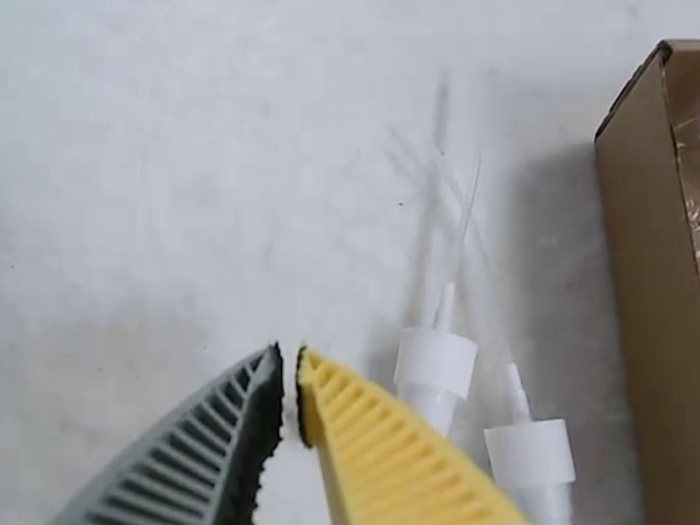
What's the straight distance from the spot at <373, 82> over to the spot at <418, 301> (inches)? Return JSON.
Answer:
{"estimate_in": 3.3}
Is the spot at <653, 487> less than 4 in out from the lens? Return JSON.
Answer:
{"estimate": false}
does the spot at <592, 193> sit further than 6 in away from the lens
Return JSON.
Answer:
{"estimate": true}
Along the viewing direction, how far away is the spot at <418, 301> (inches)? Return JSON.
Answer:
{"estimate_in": 7.8}
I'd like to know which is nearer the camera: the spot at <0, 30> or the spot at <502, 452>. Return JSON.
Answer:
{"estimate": "spot at <502, 452>"}
